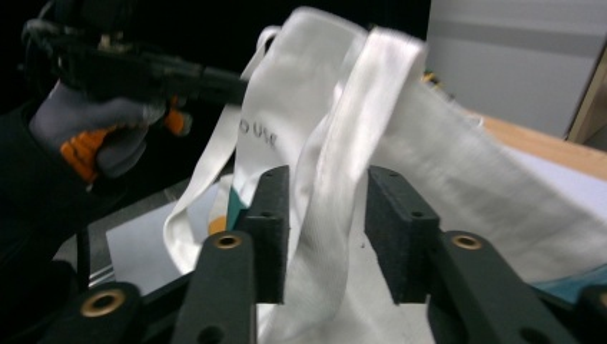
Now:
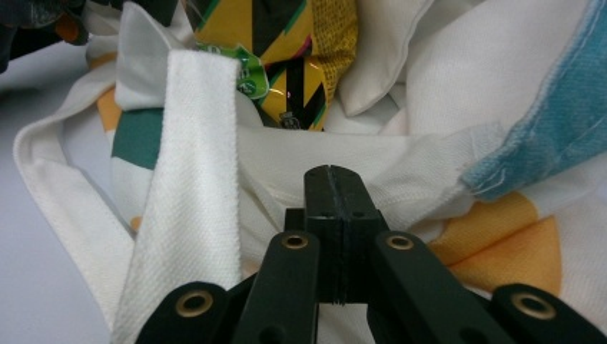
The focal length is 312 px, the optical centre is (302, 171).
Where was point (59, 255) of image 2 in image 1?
out of view
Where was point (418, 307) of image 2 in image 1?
on the gripper
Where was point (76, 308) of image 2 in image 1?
out of view
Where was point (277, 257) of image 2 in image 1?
on the gripper
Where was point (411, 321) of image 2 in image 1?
on the gripper
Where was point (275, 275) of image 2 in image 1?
on the gripper
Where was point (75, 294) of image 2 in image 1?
out of view
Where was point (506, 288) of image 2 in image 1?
on the gripper
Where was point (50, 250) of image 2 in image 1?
out of view
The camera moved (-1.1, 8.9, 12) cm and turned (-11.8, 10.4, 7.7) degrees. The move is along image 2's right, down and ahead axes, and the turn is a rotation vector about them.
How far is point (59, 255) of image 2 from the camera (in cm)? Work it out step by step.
Match in image 1: out of view, so can't triangulate
Depth by eye ≈ 14.3 cm
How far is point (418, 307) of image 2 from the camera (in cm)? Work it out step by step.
Match in image 1: it moves with the camera, so can't triangulate
Depth by eye ≈ 5.2 cm
